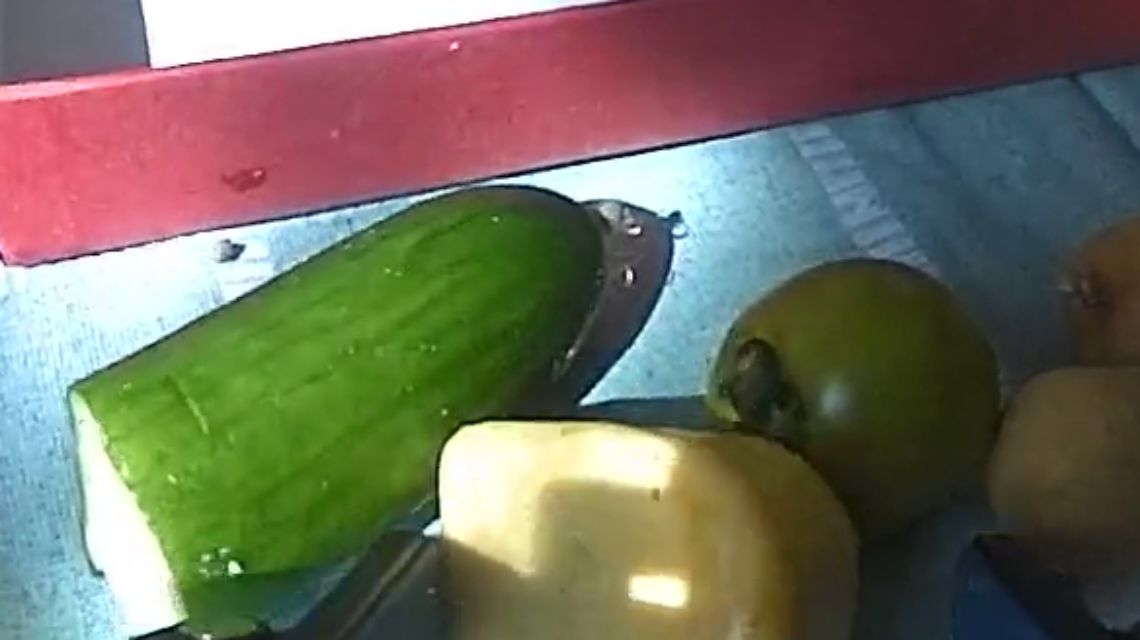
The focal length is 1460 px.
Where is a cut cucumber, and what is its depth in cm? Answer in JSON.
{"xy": [346, 377], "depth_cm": 15.4}
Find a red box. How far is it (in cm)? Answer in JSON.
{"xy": [748, 102], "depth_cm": 22.3}
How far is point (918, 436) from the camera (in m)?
0.17
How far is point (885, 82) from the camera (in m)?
0.23
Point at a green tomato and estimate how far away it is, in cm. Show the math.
Location: (873, 387)
Endpoints: (761, 295), (981, 476)
Span in pixels = √((981 − 761)² + (476 − 295)²) = 285 px
Real span ≈ 3.5 cm
Depth = focal length × real span ÷ span in pixels = 1460 × 3.5 ÷ 285 = 17.9 cm
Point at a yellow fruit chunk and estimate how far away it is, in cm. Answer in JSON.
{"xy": [649, 611], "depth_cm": 12.9}
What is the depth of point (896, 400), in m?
0.17
